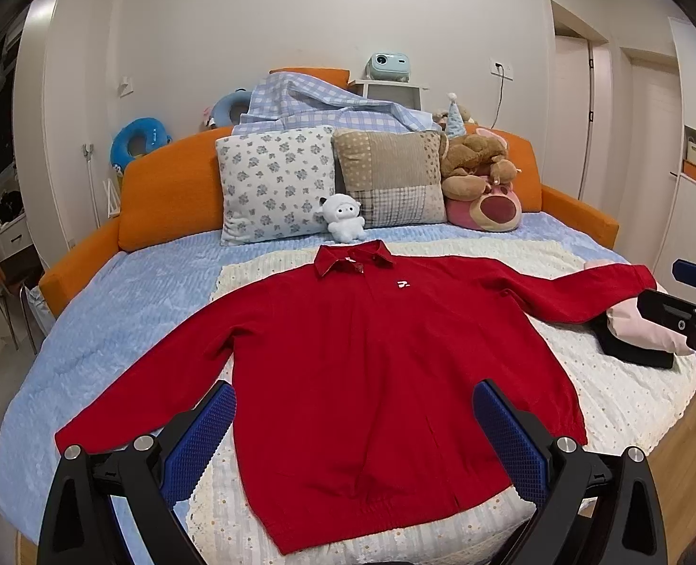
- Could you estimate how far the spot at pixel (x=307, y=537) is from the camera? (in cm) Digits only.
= 23.4
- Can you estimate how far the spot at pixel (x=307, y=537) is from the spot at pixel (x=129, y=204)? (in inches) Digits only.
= 49.2
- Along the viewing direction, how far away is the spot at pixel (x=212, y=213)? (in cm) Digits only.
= 99.2
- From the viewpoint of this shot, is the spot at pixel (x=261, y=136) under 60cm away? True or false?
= false
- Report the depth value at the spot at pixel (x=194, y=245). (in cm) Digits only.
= 95.3
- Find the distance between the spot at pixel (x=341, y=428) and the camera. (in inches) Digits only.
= 14.3
